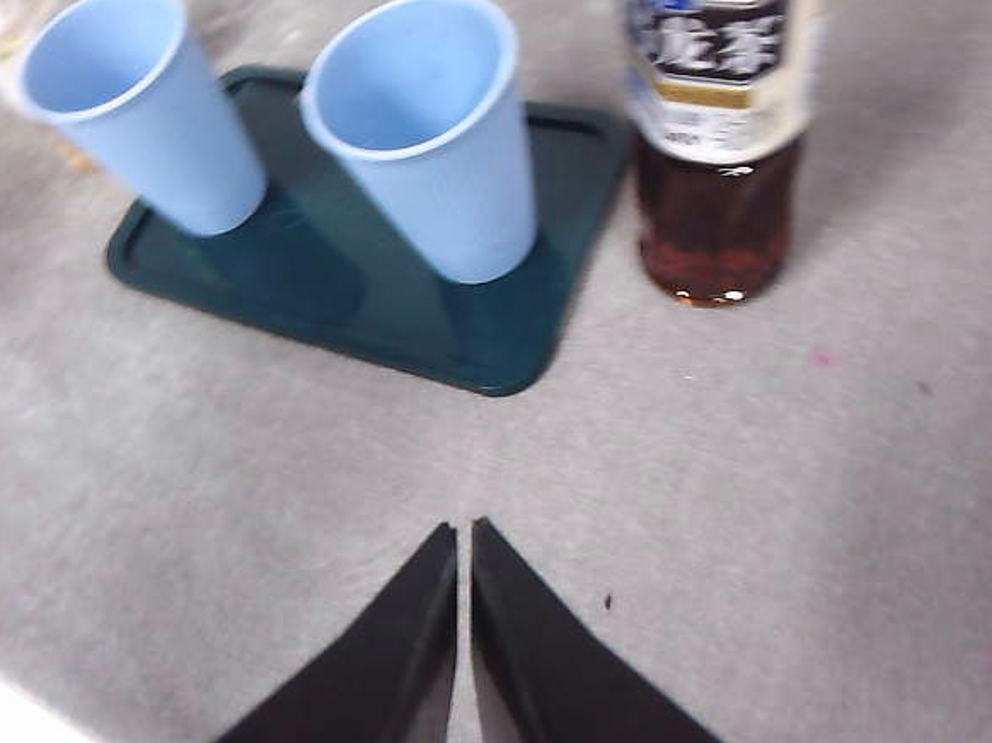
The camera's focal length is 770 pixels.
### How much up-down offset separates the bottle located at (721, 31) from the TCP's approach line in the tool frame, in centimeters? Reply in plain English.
Target offset 8.0 cm up.

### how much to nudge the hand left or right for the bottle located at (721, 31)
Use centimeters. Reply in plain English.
6.8 cm right, roughly.

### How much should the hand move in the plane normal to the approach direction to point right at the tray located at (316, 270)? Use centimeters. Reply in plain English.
It's 7.4 cm left and 2.6 cm down in the gripper's frame.

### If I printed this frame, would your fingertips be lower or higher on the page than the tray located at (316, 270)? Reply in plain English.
In the frame, the fingertips appear lower than the tray located at (316, 270).

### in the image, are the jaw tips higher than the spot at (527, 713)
Yes.

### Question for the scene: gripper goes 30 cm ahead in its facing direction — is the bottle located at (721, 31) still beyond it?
no

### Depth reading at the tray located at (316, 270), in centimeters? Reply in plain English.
39.2 cm.

